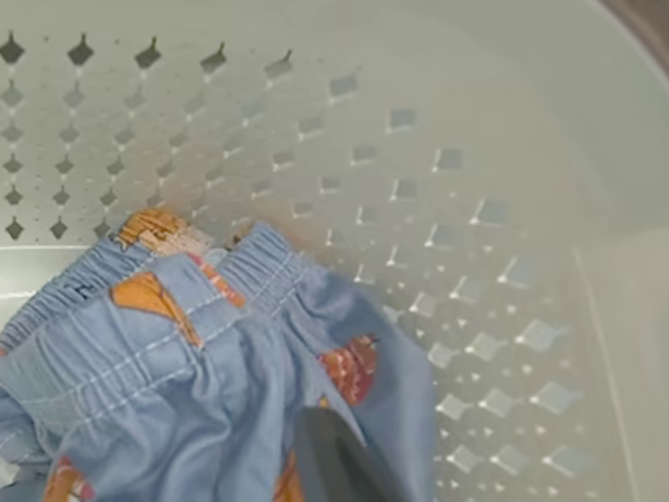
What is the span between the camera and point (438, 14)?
0.13m

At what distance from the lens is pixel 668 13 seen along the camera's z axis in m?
0.12

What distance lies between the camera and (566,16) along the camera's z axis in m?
0.12

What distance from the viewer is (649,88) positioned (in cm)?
12.0

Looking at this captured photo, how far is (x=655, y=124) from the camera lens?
12.2 cm
